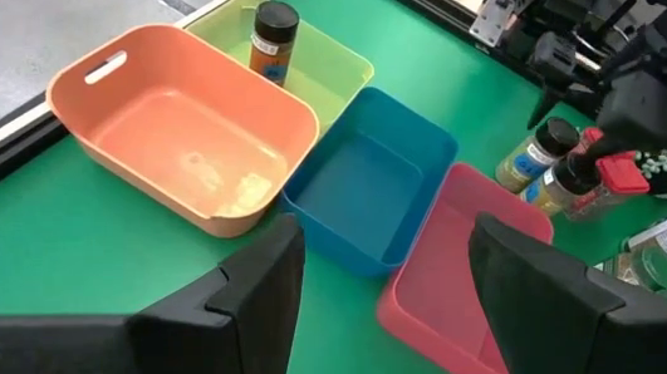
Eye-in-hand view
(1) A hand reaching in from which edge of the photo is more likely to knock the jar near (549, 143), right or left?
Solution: Right
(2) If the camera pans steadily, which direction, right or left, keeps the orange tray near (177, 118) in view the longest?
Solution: Left
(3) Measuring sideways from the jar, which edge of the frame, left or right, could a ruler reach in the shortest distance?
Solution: Right
